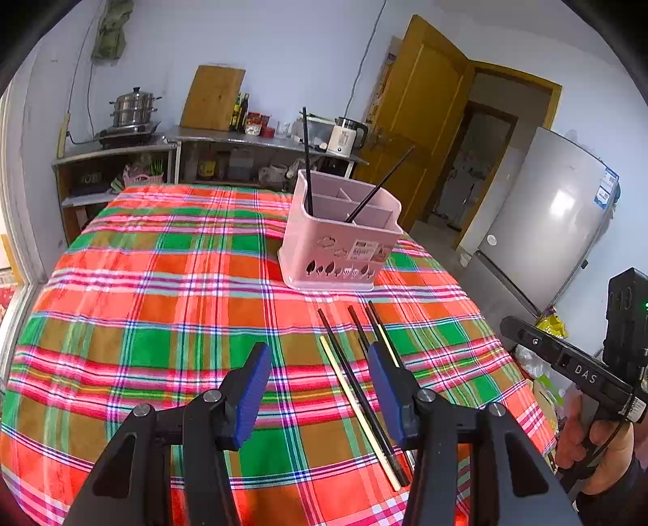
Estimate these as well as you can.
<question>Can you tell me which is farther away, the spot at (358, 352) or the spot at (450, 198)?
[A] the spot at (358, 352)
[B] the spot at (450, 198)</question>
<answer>[B]</answer>
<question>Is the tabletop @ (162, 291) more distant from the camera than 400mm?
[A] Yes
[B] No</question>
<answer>[B]</answer>
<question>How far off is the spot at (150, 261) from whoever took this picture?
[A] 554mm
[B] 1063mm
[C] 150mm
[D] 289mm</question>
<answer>[D]</answer>
